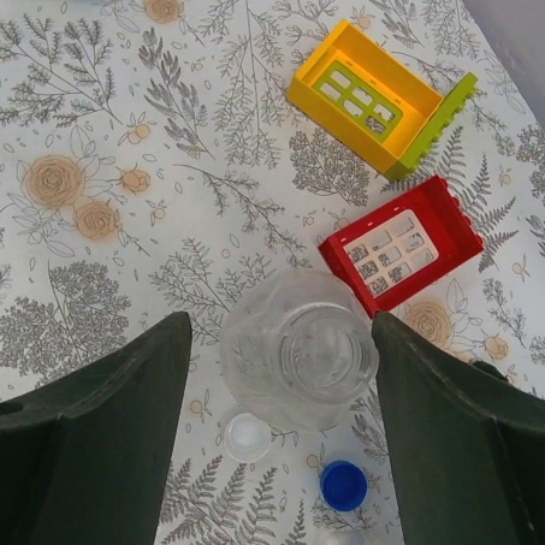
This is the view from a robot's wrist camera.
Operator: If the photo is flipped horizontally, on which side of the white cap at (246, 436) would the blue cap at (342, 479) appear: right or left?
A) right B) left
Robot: B
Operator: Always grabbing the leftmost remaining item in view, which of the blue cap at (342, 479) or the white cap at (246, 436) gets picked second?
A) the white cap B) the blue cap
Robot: B
